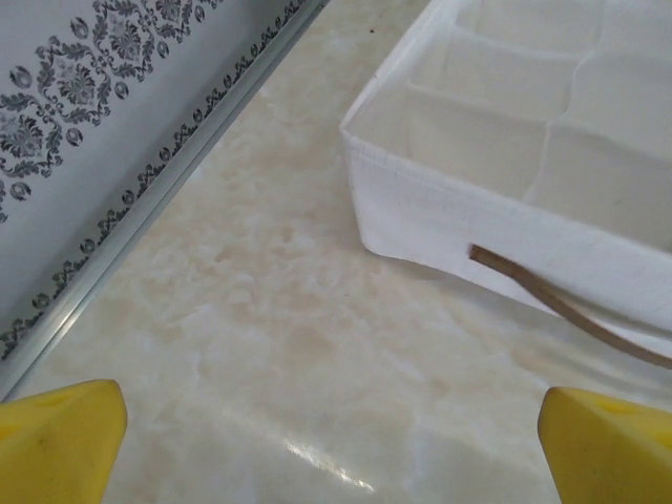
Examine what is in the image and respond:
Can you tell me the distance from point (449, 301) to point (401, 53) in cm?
14.7

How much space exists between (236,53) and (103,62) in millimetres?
168

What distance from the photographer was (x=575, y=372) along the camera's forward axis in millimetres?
226

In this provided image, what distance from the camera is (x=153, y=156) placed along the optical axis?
410mm

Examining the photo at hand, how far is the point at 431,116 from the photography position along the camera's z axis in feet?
0.745

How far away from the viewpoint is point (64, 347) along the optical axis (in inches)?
11.18

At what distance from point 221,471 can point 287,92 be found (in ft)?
1.039

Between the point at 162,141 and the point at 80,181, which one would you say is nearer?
the point at 80,181

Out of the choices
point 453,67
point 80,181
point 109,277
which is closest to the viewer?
point 453,67

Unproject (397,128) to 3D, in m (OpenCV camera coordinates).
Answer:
(0.038, -0.070, 0.229)

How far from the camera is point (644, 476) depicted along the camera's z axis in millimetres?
65

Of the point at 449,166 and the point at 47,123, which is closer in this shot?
the point at 449,166

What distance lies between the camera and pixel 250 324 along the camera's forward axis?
271 millimetres

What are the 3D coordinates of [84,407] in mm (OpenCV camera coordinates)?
(-48, 30, 80)

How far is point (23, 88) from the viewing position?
0.292 m

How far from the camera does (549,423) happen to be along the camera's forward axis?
9.1 cm

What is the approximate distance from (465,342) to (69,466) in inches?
8.36

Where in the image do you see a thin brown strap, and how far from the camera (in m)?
(546, 299), 0.207 m
